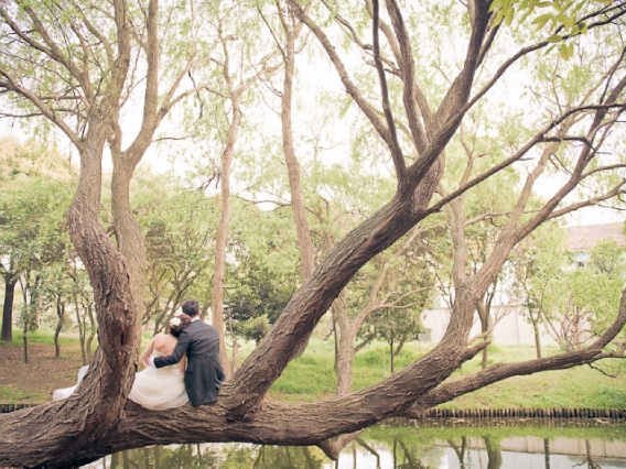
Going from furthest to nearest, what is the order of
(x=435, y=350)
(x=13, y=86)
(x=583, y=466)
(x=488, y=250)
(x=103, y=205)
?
1. (x=488, y=250)
2. (x=103, y=205)
3. (x=583, y=466)
4. (x=13, y=86)
5. (x=435, y=350)

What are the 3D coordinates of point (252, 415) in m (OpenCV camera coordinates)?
(-0.53, 1.60, 4.71)

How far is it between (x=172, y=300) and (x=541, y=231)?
38.4 feet

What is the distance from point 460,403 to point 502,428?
5.57 feet

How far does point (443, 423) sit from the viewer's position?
13229 mm

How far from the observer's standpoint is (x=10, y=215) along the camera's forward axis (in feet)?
48.7

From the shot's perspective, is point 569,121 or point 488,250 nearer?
point 569,121

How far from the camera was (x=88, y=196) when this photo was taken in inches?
168

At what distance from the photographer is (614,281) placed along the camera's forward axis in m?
13.7

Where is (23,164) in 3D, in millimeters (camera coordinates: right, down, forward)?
(-9682, -2341, 17807)

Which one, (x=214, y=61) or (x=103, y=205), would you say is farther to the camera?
(x=103, y=205)

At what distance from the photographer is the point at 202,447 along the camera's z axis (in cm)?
1101

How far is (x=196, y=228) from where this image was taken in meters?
15.1

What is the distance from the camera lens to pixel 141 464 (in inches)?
376

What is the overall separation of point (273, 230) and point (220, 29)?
640cm

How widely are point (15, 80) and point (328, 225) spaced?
7.41 metres

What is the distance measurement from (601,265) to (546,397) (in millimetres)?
6776

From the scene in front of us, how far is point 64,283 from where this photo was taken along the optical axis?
14625 millimetres

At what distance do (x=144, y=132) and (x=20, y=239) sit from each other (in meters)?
8.89

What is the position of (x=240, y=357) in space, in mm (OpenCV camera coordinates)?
(-2582, 4393, 19099)

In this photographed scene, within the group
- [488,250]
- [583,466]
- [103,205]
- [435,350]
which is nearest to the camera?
[435,350]

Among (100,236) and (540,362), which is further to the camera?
(540,362)

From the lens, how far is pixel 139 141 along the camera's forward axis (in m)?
7.56
